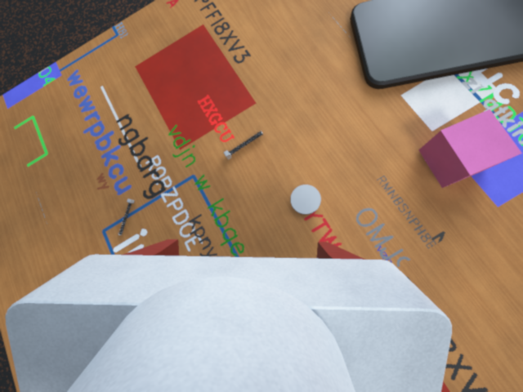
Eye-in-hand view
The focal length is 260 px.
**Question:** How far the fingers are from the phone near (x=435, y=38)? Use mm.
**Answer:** Roughly 198mm.

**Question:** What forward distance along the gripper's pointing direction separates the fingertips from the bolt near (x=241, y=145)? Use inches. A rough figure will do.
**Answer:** Approximately 2in.

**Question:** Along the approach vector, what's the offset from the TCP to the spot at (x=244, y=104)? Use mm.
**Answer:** 65mm forward.

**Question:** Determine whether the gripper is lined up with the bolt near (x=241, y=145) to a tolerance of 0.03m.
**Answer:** No

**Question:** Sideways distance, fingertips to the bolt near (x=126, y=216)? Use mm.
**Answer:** Looks like 93mm to the left.

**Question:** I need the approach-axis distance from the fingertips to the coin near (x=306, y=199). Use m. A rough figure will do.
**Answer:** I'd say 0.03m.

